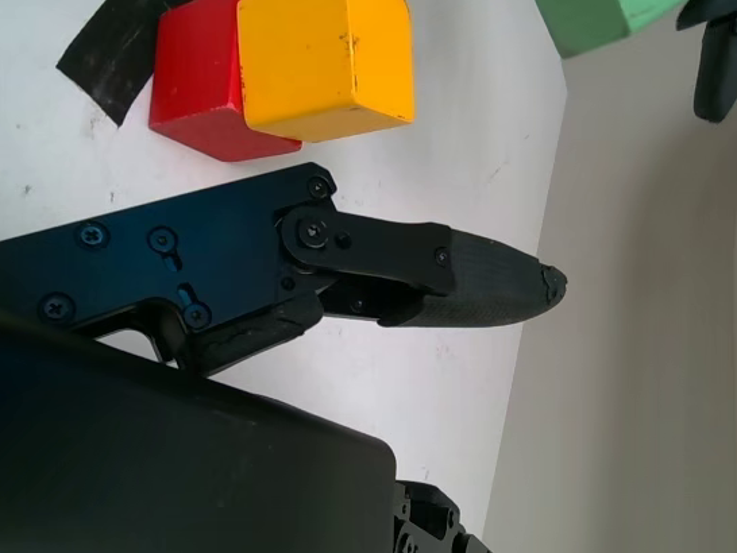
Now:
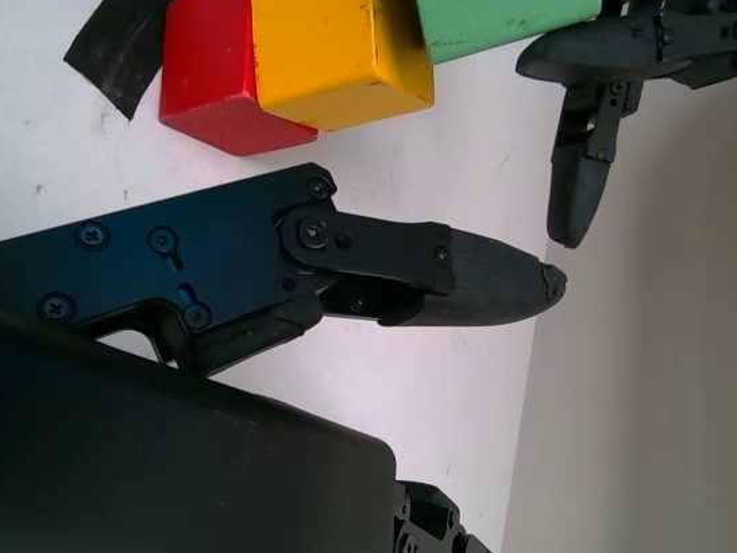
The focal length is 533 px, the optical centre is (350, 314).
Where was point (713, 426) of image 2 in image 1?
[692, 442]
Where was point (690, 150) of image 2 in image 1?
[681, 169]
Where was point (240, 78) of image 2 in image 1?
[227, 91]
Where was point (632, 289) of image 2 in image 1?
[619, 304]
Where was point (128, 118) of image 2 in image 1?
[118, 123]
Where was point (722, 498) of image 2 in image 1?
[699, 513]
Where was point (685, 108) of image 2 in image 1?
[677, 128]
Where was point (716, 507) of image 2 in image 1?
[692, 522]
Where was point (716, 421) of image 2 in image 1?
[695, 437]
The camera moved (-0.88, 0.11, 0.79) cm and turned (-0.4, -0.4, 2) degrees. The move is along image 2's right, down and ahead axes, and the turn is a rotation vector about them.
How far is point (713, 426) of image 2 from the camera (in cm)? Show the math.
Same point in image 1: (692, 442)
Lens distortion: small
Corrected for the turn = (692, 442) rotated by (0.4, 0.4, -2) degrees = (701, 427)
Disparity in x = 701 - 713 = -12 px
Pixels from centre = 701 - 350 = 351 px
Depth = (focal length · move right - pixels from centre · move ahead) / disparity = (533 · (-0.88) - 351 · 0.79) / (-12) = (-469.04 - 277.29) / (-12) = -746.33 / (-12) = 62.2 cm
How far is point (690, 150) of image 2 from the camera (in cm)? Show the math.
Same point in image 1: (681, 169)
Lens distortion: small
Corrected for the turn = (681, 169) rotated by (0.4, 0.4, -2) degrees = (681, 153)
Disparity in x = 681 - 690 = -9 px, too small to triangulate
Depth ≈ 79.2 cm
